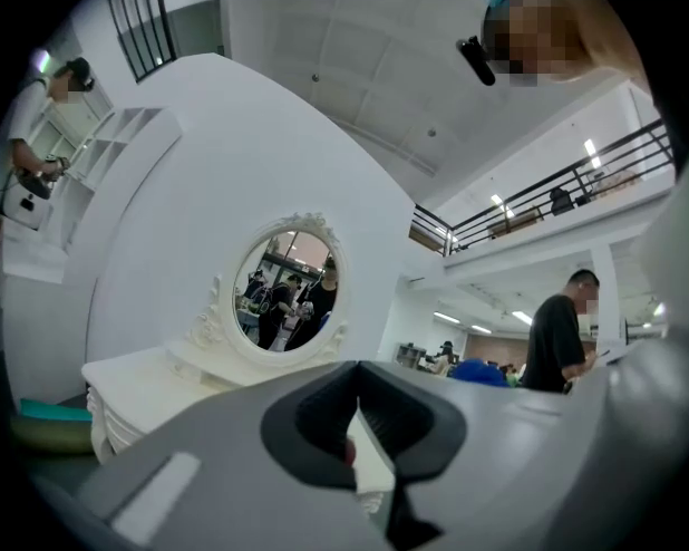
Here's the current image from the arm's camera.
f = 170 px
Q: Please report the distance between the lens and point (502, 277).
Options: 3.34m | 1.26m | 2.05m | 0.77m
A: 2.05m
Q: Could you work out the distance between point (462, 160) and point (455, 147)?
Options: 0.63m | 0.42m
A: 0.42m
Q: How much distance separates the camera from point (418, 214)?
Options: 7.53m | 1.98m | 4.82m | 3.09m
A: 3.09m
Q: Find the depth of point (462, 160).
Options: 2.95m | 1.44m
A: 2.95m
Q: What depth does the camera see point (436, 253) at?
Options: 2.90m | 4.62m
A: 2.90m
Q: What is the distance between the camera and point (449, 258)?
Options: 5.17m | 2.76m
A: 2.76m
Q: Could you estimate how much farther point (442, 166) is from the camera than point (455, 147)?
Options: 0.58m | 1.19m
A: 0.58m
